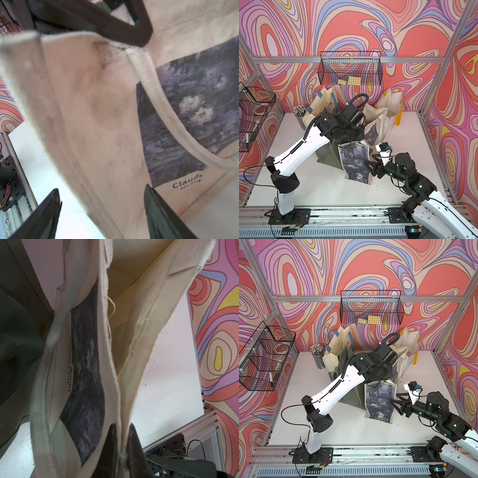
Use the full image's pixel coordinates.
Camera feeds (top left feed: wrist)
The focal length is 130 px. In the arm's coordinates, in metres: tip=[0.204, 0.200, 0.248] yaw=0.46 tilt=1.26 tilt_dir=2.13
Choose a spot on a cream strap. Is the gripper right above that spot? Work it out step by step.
Cream strap: pixel (157, 99)
Where the gripper would land: (141, 238)
Offset right in the picture ≈ 0.053 m
Offset up in the picture ≈ 0.061 m
Picture right, in the arm's axes = (cos(yaw), sin(yaw)) = (cos(0.46), sin(0.46)) = (0.896, 0.444)
Picture up, in the arm's axes = (-sin(yaw), cos(yaw)) = (-0.444, 0.896)
Move = offset right × picture right + offset up × picture up = 0.053 × (0.896, 0.444) + 0.061 × (-0.444, 0.896) = (0.020, 0.078) m
Goal = tip + move = (0.204, 0.200) + (0.020, 0.078) = (0.224, 0.278) m
Distance to move = √(0.020² + 0.078²) = 0.081 m
Lined up (within 0.02 m)? 0.081 ≥ 0.02, so no
